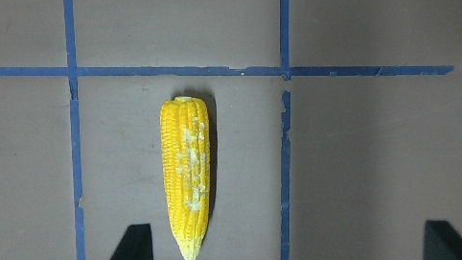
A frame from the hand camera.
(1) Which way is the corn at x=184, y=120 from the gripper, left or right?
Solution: Left
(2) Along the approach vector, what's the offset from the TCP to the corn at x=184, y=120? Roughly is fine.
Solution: 29 centimeters
